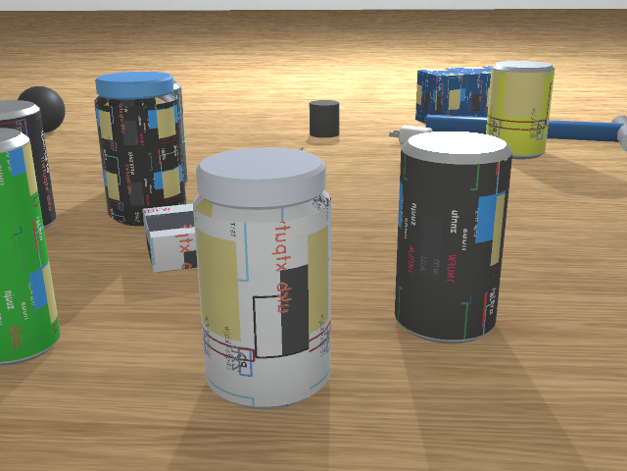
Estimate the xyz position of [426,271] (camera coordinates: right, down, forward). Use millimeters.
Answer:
(68, 22, 416)

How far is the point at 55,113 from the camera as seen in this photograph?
975 mm

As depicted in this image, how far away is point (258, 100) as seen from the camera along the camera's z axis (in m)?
1.24

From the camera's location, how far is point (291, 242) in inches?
13.08

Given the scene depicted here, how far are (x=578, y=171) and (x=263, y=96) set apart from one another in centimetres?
65.0

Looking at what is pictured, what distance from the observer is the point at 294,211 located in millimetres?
331

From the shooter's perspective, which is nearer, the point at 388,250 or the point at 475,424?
the point at 475,424

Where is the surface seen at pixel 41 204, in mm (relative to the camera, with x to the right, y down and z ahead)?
(-243, -28, 615)

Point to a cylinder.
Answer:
(324, 119)

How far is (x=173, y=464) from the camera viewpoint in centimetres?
32.9

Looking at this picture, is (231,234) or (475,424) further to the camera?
(475,424)

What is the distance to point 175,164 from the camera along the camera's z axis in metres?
0.63

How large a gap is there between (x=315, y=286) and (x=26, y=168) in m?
0.18

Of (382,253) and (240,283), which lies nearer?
(240,283)

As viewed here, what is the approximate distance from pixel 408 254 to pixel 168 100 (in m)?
0.29

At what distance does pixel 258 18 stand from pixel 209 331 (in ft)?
10.35

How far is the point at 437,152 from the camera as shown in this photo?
1.288ft

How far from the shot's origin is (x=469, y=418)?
0.36 meters
